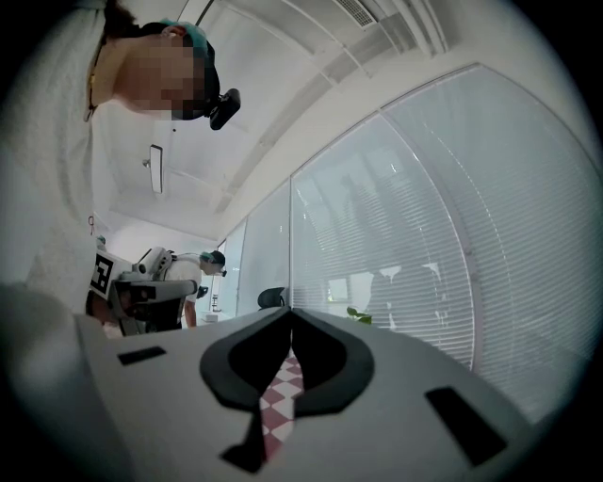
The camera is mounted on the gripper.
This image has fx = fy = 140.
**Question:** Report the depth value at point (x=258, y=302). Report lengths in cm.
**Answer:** 113.3 centimetres

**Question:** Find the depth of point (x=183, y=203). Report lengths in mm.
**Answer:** 3302 millimetres

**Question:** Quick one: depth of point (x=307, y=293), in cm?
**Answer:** 97.9 centimetres

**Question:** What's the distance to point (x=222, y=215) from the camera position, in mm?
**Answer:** 3957 millimetres

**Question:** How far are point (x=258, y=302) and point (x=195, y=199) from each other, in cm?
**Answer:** 361.9 centimetres

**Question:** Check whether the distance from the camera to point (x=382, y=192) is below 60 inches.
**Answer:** yes

